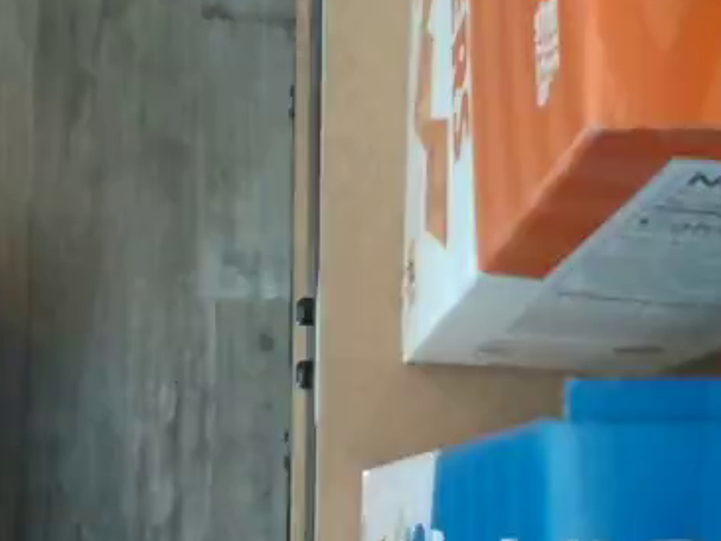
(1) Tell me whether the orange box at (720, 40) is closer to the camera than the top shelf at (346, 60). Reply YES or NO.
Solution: YES.
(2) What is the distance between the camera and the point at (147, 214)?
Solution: 107.2 centimetres.
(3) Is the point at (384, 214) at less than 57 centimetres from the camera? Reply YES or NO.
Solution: YES.
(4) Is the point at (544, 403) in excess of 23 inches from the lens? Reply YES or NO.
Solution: NO.
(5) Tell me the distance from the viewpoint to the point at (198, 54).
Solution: 110.5 centimetres.
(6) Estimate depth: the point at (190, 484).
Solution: 102.8 centimetres.
